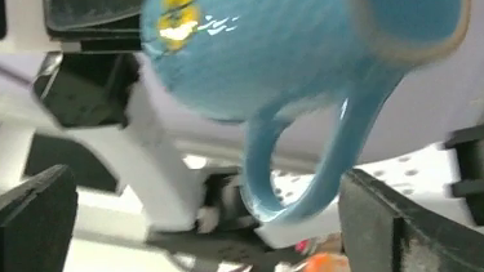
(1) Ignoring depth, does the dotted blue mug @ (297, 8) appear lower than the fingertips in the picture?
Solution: No.
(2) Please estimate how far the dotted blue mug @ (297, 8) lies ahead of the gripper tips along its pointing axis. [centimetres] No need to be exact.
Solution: About 4 cm.
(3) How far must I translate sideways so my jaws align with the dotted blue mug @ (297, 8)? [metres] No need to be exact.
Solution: 0.02 m right.
